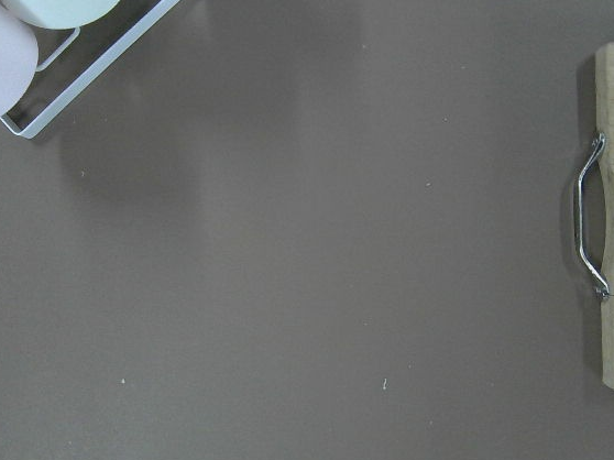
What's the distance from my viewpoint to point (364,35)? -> ~37 centimeters
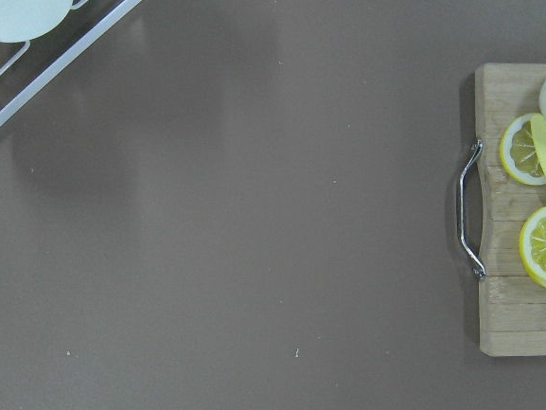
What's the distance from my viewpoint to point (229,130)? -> ~37 centimeters
